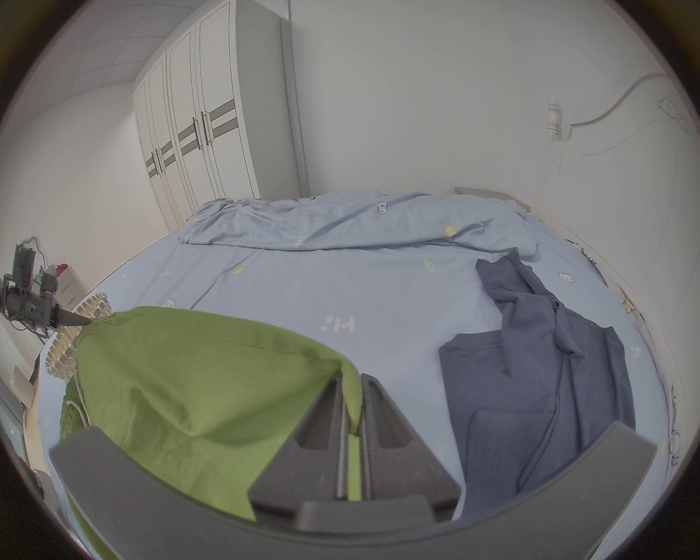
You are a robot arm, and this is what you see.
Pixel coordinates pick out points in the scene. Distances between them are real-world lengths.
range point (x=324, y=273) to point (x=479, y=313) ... 29 centimeters
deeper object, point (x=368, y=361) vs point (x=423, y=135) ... Point (x=423, y=135)
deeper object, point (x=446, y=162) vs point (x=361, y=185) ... Point (x=361, y=185)
